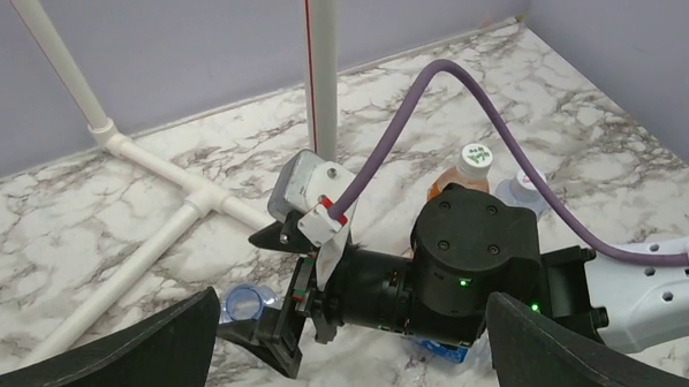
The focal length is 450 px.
**Suppose two copies of the bottle located at (519,192) slid sideways at the same speed in opposite directions. Which way, left or right, is the one that exits the photo last going?
A. right
B. left**
B

**Which way, left or right, should a helper shove the white cap located at (475,160), as seen by the camera, so the gap between it and the gripper grows?
A. left
B. right**
B

